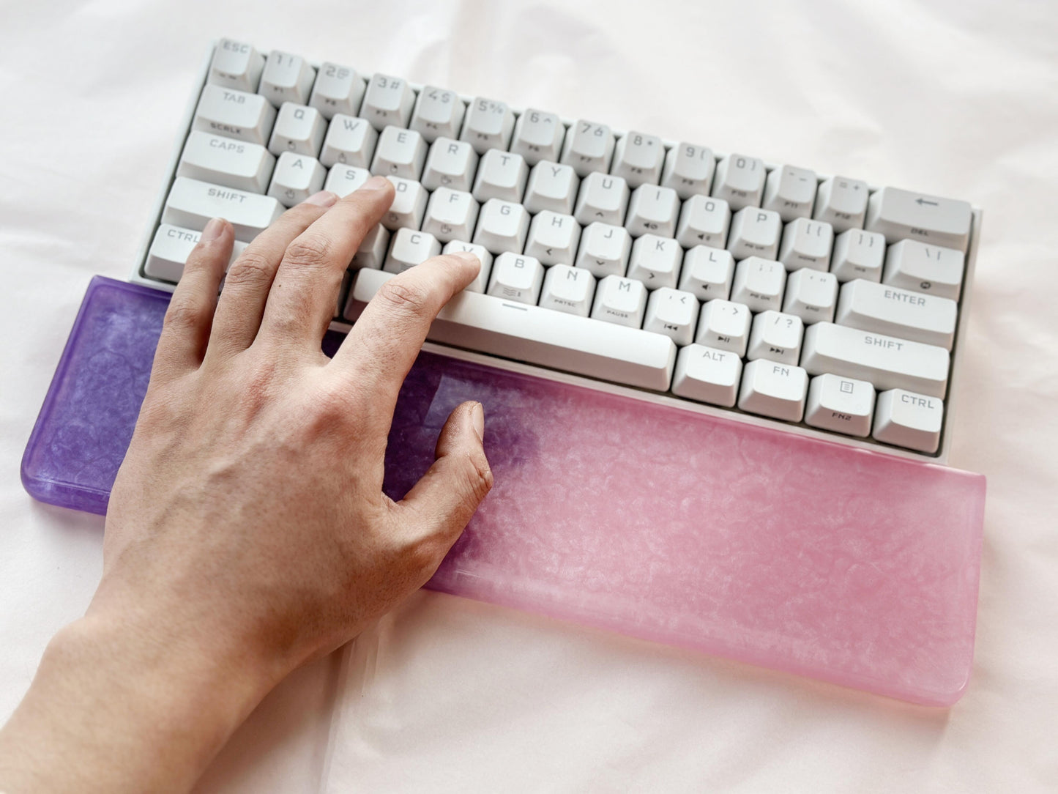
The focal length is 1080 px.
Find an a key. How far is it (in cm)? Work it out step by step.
Pixel: (875, 359)
Edge pixels: (803, 343), (947, 373)
Size in the image = √((947 - 803)² + (373 - 343)²) = 147 px
Actual size ≈ 5.2 cm
Distance from the camera = focal length · actual size / size in the image = 1080 · 5.2 / 147 = 38.2 cm
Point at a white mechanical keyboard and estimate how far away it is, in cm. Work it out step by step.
Pixel: (603, 249)
Edge pixels: (184, 135), (952, 344)
Size in the image = √((952 - 184)² + (344 - 135)²) = 796 px
Actual size ≈ 28.6 cm
Distance from the camera = focal length · actual size / size in the image = 1080 · 28.6 / 796 = 38.8 cm
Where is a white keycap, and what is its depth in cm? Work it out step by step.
Pixel: (539, 337)
Edge pixels: (349, 292), (670, 365)
Size in the image = √((670 - 349)² + (365 - 292)²) = 329 px
Actual size ≈ 11.5 cm
Distance from the camera = focal length · actual size / size in the image = 1080 · 11.5 / 329 = 37.8 cm
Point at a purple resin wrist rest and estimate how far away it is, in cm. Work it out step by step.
Pixel: (622, 513)
Edge pixels: (59, 380), (970, 595)
Size in the image = √((970 - 59)² + (595 - 380)²) = 936 px
Actual size ≈ 32.9 cm
Distance from the camera = focal length · actual size / size in the image = 1080 · 32.9 / 936 = 38.0 cm
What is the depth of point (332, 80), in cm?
39.6
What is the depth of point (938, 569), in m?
0.379
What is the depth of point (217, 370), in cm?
36.0
